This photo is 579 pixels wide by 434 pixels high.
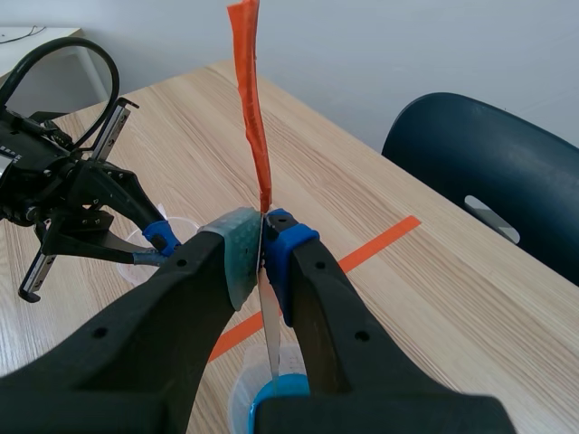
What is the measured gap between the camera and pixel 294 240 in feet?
0.33

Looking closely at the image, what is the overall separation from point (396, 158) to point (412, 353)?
14.86 inches

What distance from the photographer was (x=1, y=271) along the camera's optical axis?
48.3 centimetres

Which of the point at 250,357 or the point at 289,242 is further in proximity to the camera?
the point at 250,357

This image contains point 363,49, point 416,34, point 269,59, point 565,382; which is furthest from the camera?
point 269,59

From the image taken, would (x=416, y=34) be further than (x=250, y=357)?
Yes

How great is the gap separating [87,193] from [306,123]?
450mm

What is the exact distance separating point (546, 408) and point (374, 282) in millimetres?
199

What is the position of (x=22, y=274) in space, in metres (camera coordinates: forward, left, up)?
(0.476, 0.373, -0.081)

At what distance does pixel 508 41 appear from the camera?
32.12 inches

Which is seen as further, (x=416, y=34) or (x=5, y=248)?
(x=416, y=34)

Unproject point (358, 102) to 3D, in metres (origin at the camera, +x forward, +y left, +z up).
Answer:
(1.086, -0.195, 0.346)

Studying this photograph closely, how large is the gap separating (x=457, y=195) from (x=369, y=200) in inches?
6.61

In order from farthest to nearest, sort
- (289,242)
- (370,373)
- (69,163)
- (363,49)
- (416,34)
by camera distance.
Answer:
(363,49), (416,34), (69,163), (289,242), (370,373)

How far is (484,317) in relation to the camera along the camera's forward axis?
0.39 metres

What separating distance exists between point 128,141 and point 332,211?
0.43 m

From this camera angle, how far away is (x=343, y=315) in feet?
0.23

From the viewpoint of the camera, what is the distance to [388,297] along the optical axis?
41.5 centimetres

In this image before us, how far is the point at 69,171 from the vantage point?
0.29 metres

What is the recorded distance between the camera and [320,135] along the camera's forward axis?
639mm

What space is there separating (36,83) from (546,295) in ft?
5.16

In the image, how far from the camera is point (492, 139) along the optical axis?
0.52m

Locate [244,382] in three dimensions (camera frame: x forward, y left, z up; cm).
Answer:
(35.8, 5.1, -17.1)
